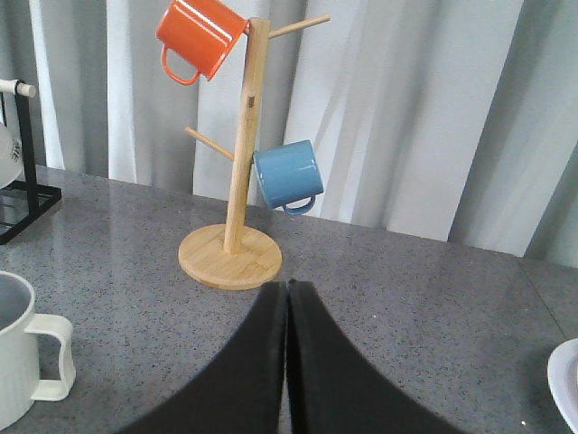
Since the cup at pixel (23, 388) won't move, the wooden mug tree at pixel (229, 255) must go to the left in the image to meet it.
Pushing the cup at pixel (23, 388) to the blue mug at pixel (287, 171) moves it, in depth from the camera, farther
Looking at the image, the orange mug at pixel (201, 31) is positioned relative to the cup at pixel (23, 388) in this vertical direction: up.
